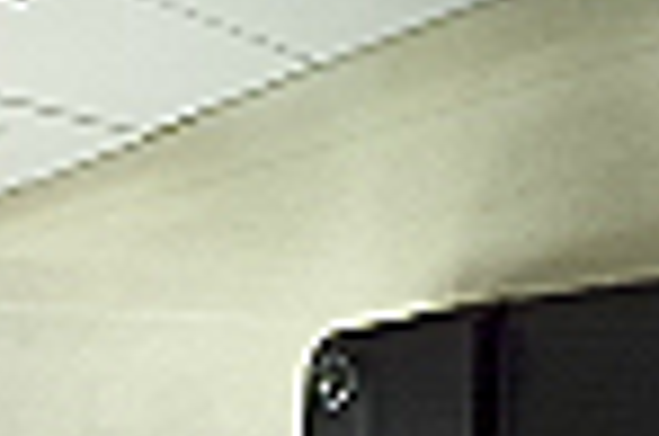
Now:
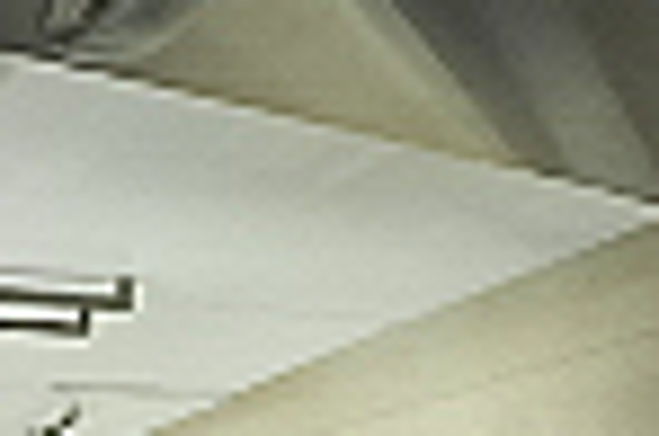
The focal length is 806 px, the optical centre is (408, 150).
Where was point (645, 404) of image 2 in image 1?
[528, 137]
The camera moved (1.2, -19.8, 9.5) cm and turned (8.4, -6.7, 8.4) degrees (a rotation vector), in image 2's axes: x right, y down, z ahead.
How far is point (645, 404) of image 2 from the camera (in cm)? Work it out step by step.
In image 1: (528, 137)
Lens distortion: small
Without the rotation = (528, 137) rotated by (-8.4, 6.7, -8.4) degrees = (633, 232)
Disparity in y = 232 - 404 = -172 px
Pixels from centre = 232 - 150 = 82 px
Depth = (focal length * move down - pixels from centre * move ahead) / disparity = (806 * (-19.8) - 82 * 9.5) / (-172) = (-15958.8 - 779) / (-172) = -16737.8 / (-172) = 97.3 cm
